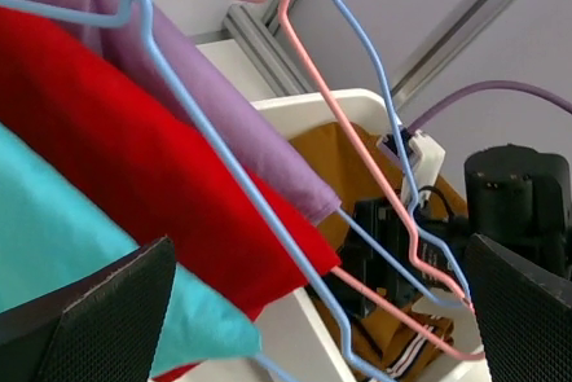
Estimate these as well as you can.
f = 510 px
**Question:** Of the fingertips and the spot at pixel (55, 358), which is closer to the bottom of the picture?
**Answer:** The spot at pixel (55, 358)

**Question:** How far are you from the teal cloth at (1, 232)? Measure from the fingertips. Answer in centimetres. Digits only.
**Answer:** 19.2

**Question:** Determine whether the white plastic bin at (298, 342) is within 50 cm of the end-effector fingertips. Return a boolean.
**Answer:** True

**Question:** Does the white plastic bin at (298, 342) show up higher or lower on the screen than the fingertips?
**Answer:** Lower

